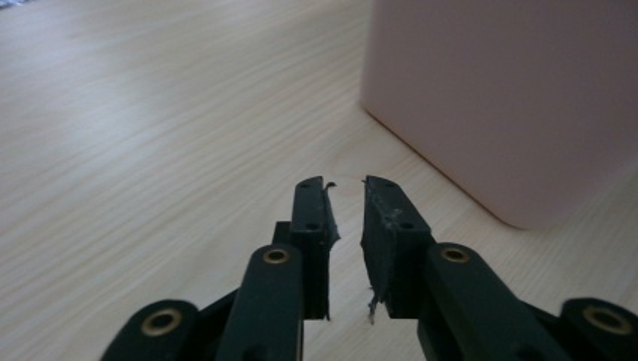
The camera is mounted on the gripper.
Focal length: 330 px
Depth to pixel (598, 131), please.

0.127 metres.

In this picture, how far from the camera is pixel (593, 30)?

0.112 metres.

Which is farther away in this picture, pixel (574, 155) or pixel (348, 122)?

Pixel (348, 122).

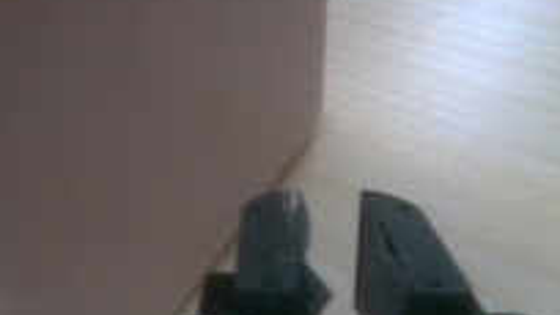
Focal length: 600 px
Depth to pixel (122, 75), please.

0.098 metres.

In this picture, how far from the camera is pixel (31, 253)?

0.095 metres.

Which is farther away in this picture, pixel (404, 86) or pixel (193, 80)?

Pixel (404, 86).

